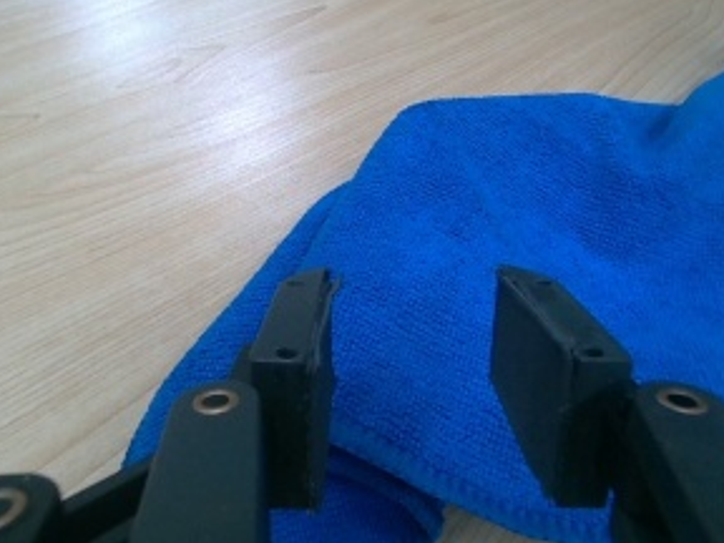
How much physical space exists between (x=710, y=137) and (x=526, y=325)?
0.182 metres

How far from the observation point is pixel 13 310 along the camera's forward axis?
0.567 ft

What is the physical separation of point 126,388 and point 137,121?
0.441 feet

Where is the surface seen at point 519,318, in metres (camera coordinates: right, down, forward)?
(0.026, 0.008, 0.092)

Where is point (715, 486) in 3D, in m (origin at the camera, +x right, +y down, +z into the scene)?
(0.035, 0.021, 0.053)

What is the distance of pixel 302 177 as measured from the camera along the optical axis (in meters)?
0.223

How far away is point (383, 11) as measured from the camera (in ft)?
1.066

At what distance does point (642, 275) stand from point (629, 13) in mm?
231

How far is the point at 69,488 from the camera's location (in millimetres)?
138

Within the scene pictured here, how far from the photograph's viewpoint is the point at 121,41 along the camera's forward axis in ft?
0.936

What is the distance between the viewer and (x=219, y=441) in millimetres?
61

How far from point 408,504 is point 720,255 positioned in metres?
0.153

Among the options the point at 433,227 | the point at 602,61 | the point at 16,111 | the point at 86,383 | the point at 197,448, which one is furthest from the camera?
the point at 602,61

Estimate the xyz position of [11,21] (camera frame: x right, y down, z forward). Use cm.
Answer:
(-18.9, -13.5, 29.3)

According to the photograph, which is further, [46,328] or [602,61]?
[602,61]

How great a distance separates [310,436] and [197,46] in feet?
0.873

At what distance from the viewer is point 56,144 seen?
0.748 feet

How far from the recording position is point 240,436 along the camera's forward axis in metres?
0.062

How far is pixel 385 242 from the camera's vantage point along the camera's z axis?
0.174 metres

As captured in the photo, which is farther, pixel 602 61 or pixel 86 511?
pixel 602 61

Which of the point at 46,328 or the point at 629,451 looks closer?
the point at 629,451

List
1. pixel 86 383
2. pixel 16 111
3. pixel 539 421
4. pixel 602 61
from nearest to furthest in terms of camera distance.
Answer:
pixel 539 421 < pixel 86 383 < pixel 16 111 < pixel 602 61

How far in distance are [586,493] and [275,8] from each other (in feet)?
1.036
